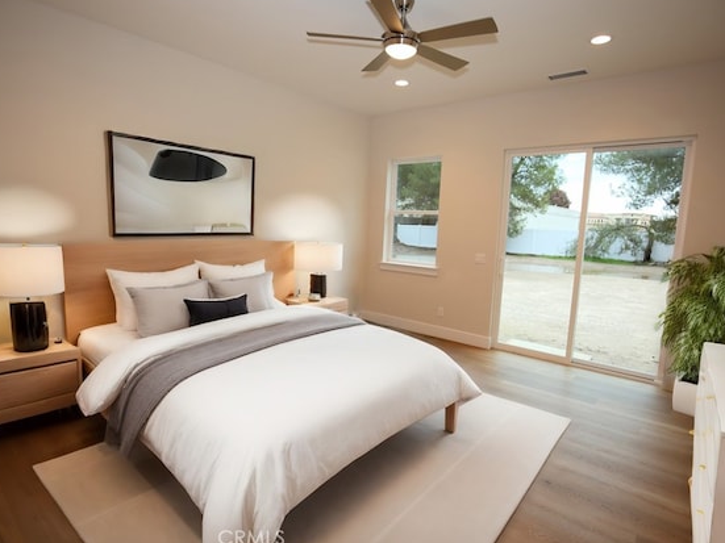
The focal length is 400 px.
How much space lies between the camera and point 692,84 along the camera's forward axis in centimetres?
337

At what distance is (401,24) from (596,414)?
3.08m

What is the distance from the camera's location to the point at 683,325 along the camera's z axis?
3222 millimetres

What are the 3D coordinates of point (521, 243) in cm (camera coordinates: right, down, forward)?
(176, -31, 445)

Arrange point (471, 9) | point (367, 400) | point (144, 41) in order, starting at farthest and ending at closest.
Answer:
point (144, 41), point (471, 9), point (367, 400)

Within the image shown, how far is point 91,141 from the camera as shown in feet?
9.84

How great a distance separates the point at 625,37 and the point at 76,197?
4188 millimetres

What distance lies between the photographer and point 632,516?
6.74 ft

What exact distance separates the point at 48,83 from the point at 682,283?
5198 mm

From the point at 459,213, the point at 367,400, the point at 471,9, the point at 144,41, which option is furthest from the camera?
the point at 459,213

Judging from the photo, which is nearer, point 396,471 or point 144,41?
point 396,471

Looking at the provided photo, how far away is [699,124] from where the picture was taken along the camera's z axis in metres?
3.37

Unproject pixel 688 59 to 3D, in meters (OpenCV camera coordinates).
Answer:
(2.65, -1.72, 3.27)

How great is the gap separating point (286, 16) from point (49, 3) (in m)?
1.58

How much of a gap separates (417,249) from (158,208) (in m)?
3.10

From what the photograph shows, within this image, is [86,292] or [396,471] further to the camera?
[86,292]

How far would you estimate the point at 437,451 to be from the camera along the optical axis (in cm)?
252

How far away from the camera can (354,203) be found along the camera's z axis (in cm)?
536

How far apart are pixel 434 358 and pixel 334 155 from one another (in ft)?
10.5

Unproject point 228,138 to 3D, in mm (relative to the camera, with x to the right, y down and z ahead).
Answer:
(-1298, -1283, 3848)

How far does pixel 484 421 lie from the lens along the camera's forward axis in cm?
292

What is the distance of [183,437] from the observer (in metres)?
1.76

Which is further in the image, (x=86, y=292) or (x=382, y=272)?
(x=382, y=272)
